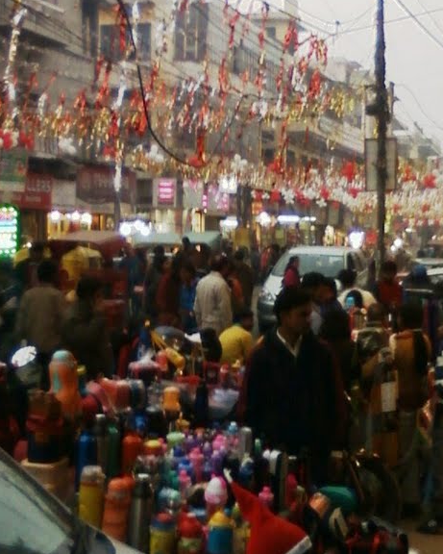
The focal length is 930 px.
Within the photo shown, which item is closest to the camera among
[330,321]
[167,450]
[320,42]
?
[167,450]

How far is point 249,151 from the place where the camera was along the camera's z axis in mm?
44157

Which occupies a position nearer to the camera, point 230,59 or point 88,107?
point 88,107

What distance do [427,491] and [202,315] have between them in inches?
175

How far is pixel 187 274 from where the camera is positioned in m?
13.3

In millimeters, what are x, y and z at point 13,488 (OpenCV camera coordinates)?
(-726, 735, 3282)

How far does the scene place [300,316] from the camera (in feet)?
18.8

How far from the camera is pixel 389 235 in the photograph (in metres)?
65.1

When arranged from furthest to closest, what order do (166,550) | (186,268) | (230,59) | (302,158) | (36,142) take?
(302,158) → (230,59) → (36,142) → (186,268) → (166,550)

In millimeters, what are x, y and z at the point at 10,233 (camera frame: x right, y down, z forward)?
(-3923, -810, 17144)

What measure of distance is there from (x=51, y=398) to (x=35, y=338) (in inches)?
157

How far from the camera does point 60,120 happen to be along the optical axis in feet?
75.1

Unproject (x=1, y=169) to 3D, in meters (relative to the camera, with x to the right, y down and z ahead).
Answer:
(-4.75, -2.31, 19.87)

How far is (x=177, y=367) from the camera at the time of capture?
769cm

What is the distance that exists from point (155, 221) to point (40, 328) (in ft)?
101

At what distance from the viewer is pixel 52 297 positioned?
349 inches

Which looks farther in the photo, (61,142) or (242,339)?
(61,142)

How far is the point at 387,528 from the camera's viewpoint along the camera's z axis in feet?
16.7

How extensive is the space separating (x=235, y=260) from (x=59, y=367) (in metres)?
12.1

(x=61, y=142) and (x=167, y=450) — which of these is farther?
(x=61, y=142)

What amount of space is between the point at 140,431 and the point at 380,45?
15.4 meters

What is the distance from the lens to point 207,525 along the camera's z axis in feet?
15.0

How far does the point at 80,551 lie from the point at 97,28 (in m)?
31.7
